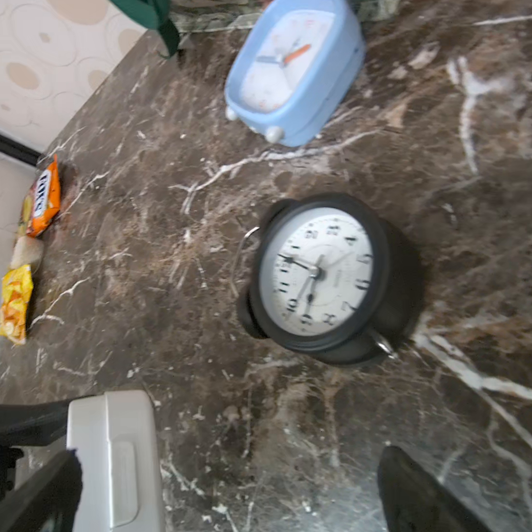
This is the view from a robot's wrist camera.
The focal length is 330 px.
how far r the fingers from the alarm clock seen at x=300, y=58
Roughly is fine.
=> 24 centimeters
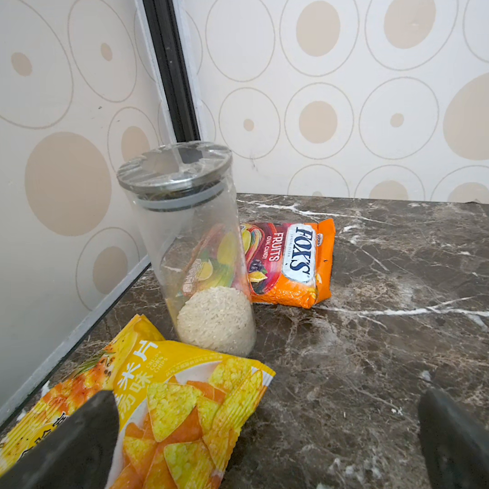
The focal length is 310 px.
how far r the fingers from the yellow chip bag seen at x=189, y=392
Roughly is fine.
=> 11 centimeters
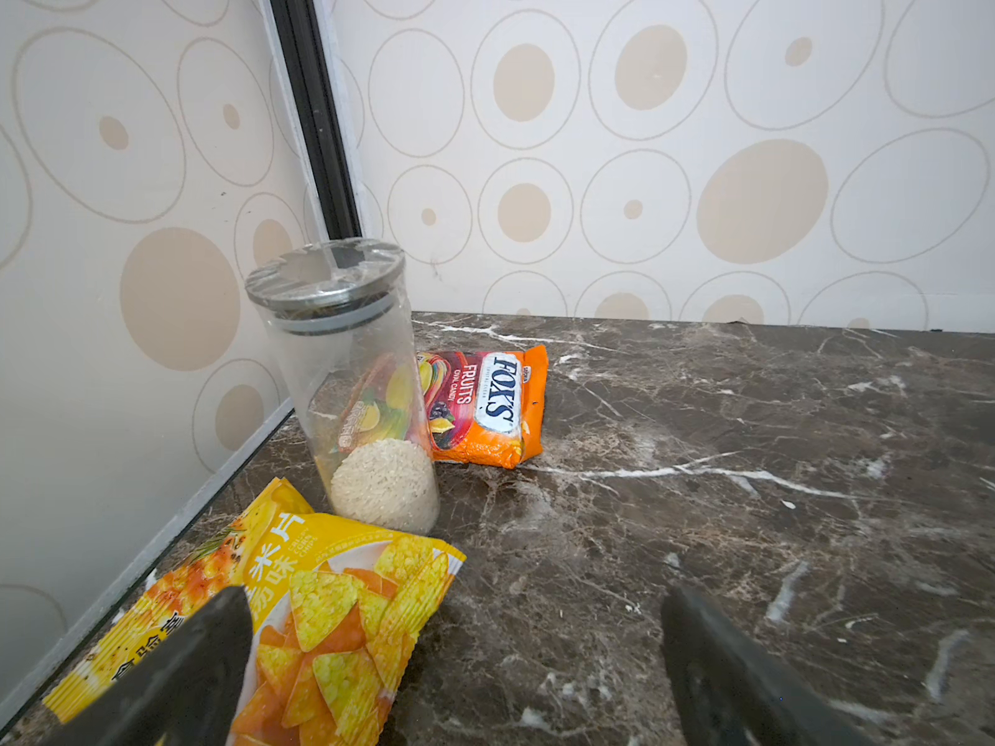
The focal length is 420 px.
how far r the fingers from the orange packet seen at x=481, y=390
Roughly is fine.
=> 22 centimeters
